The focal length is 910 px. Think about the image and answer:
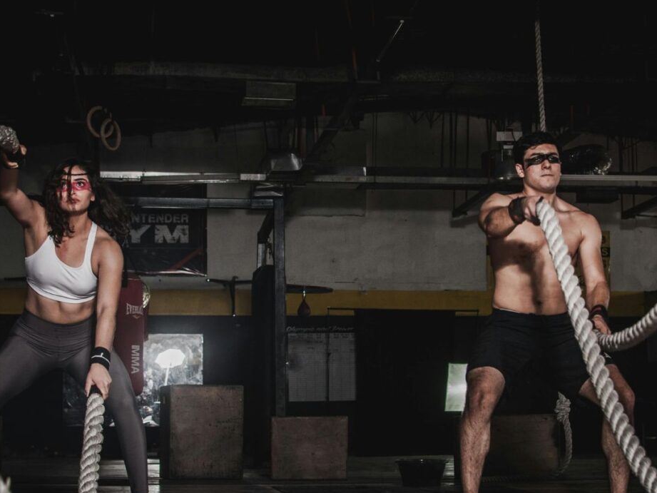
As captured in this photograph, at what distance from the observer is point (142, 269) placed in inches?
450

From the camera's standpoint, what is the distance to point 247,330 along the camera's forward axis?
39.1ft

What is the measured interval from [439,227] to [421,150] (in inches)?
41.8

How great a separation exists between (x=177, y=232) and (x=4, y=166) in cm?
864

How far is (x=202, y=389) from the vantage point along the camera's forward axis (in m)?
7.12

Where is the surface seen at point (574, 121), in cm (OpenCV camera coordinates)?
(229, -116, 839)

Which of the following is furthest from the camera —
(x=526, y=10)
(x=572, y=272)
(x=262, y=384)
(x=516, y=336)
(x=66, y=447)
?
(x=66, y=447)

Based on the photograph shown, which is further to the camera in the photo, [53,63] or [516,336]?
[53,63]

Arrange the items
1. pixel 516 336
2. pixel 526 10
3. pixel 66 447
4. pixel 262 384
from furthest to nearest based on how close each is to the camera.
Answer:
pixel 66 447, pixel 262 384, pixel 526 10, pixel 516 336

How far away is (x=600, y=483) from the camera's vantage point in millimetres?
5602

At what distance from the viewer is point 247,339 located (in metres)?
11.9

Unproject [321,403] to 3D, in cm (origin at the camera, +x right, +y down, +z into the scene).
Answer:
(-9, 207, 1197)

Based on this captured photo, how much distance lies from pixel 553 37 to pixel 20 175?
7.03 m

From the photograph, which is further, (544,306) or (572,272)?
(544,306)

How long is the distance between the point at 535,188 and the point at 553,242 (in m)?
1.12

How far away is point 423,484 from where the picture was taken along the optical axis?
6.33 metres

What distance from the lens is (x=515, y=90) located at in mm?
7214

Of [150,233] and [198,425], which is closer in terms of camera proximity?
[198,425]

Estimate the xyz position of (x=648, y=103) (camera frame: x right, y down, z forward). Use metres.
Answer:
(2.86, -1.28, 8.07)

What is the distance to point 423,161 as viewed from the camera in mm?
12081

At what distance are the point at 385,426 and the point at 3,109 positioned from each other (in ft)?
20.5

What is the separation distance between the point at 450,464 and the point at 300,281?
3314 millimetres

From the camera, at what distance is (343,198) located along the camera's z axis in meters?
12.1
